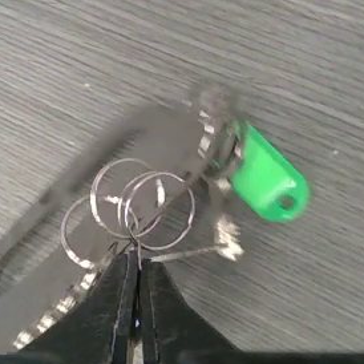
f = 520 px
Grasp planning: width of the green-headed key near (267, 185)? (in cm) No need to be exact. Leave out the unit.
3
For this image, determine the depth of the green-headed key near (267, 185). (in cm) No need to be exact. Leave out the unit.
19
